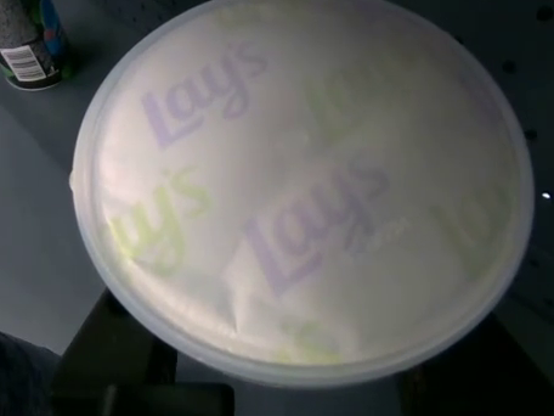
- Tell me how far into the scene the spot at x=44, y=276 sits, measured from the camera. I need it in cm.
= 25.6
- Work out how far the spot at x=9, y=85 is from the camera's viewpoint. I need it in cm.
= 35.5
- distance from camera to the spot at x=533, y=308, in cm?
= 26.9
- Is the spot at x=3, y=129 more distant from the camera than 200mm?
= yes
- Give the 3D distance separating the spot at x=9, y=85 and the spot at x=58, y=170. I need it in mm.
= 127
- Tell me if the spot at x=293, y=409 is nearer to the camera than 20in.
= yes
